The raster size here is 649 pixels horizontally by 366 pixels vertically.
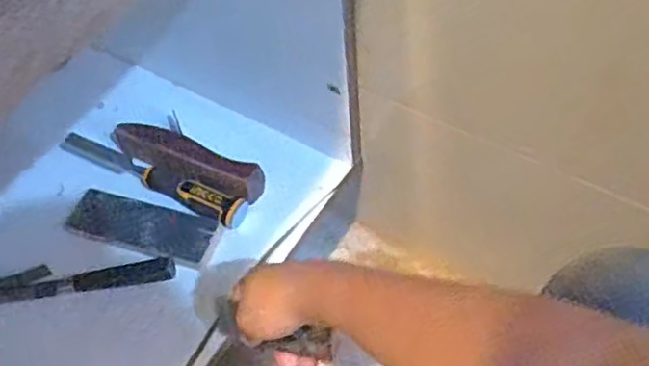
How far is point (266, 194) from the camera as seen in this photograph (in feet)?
2.564

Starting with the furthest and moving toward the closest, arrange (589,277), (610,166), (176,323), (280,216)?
(280,216), (176,323), (610,166), (589,277)

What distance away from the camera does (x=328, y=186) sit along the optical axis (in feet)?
2.565

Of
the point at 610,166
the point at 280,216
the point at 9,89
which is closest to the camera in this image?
the point at 9,89

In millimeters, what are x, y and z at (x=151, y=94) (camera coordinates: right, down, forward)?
(-243, -124, 904)

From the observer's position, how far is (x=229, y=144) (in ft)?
2.720

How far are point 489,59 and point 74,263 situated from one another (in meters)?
0.506

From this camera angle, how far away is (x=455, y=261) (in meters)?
0.890

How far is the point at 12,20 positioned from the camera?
0.301 m

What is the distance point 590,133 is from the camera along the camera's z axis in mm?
600

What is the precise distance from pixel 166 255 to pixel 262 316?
0.256 m

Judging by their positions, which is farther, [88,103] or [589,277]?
[88,103]

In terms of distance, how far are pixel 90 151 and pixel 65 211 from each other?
90 millimetres

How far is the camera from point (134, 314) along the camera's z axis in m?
0.691

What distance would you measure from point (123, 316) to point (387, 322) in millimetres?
387

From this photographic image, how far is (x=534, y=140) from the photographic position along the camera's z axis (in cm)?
63.9

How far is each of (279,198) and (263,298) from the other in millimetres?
268

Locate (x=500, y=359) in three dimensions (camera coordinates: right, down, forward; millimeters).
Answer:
(93, 93, 340)

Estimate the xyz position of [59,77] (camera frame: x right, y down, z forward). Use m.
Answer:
(-0.376, -0.149, 0.912)

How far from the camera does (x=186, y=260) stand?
731 millimetres

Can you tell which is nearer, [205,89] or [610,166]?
[610,166]

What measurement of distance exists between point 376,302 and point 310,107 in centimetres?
39.3
